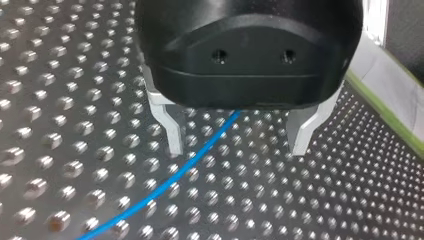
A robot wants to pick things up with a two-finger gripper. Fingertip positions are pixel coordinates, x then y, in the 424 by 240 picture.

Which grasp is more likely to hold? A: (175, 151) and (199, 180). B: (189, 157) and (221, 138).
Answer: A

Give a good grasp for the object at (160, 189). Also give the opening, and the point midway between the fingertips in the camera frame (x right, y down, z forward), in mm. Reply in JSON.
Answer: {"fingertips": [[177, 148], [205, 176]], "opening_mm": 27, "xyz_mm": [-16, 22, 204]}

